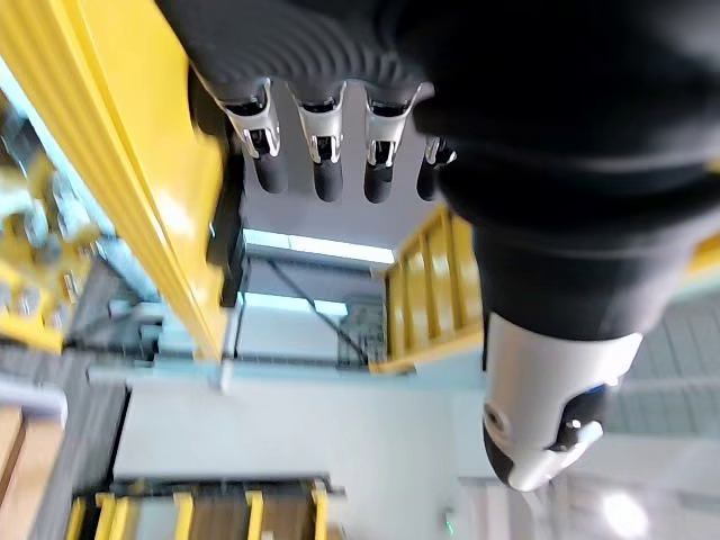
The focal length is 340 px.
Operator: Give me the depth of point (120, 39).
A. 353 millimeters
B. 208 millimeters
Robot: B.
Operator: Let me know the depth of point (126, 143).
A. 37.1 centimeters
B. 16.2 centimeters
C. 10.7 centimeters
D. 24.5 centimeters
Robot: D.
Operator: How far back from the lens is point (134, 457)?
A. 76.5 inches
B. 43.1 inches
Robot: A.
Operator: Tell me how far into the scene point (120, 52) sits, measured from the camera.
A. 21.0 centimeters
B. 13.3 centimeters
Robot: A.
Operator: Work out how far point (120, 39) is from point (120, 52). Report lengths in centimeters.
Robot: 0.7 centimeters
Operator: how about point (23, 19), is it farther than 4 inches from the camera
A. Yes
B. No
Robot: A.
